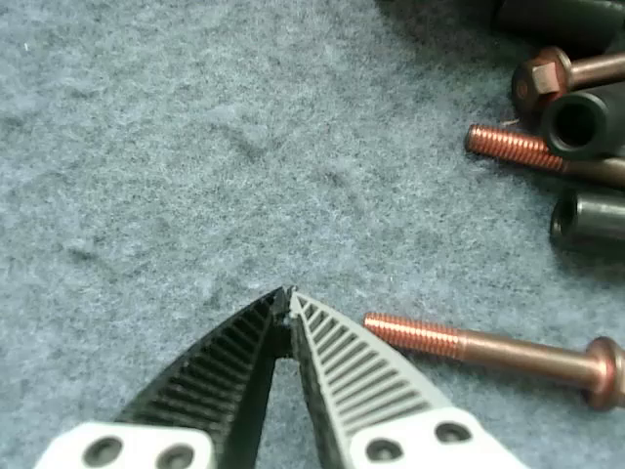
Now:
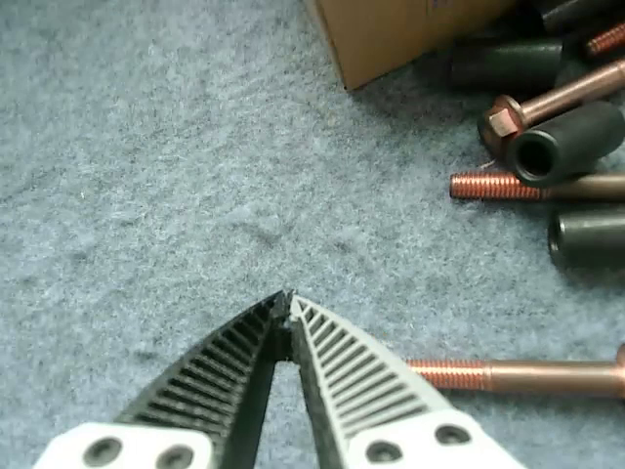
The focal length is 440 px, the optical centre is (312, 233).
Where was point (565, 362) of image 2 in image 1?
[541, 345]
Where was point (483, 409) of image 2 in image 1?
[446, 376]
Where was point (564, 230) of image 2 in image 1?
[581, 211]
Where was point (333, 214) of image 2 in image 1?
[331, 139]
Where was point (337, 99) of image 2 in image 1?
[361, 5]
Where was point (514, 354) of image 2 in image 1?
[488, 327]
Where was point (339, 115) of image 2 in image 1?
[359, 26]
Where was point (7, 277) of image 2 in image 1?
out of view
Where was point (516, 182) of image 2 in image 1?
[540, 148]
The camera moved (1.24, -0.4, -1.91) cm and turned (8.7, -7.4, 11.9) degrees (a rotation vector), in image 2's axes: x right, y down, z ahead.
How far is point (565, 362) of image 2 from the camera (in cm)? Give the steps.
In image 1: (541, 345)
Lens distortion: small
Corrected for the turn = (541, 345) rotated by (-8.7, 7.4, -11.9) degrees = (661, 368)
Shift in x = 661 − 565 = 96 px
Pixels from centre = 661 − 312 = 349 px
Depth = (focal length × move right − pixels from centre × move ahead) / shift = (440 × 1.24 − 349 × (-1.91)) / 96 = (545.6 − (-666.59)) / 96 = 1212.19 / 96 = 12.6 cm
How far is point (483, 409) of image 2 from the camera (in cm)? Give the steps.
In image 1: (446, 376)
Lens distortion: small
Corrected for the turn = (446, 376) rotated by (-8.7, 7.4, -11.9) degrees = (559, 423)
Shift in x = 559 − 483 = 76 px
Pixels from centre = 559 − 312 = 247 px
Depth = (focal length × move right − pixels from centre × move ahead) / shift = (440 × 1.24 − 247 × (-1.91)) / 76 = (545.6 − (-471.77)) / 76 = 1017.37 / 76 = 13.4 cm
